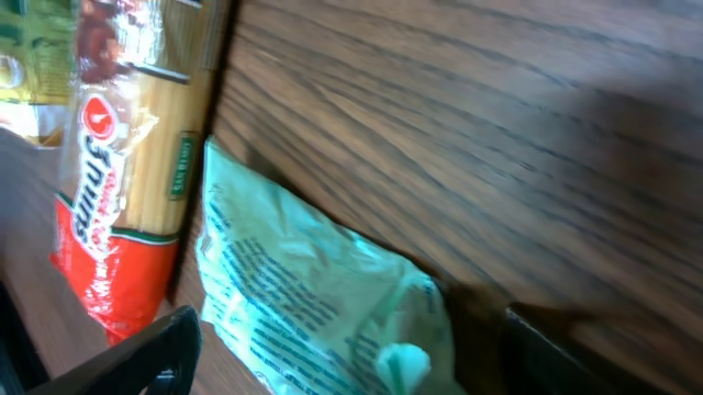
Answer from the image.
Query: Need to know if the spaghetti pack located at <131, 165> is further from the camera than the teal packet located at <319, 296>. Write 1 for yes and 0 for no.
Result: 1
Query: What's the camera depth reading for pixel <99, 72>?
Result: 138 mm
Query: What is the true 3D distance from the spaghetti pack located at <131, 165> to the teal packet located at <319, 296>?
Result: 105 mm
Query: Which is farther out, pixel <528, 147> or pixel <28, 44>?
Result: Pixel <28, 44>
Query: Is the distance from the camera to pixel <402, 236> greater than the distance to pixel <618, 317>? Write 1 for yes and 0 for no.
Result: 1
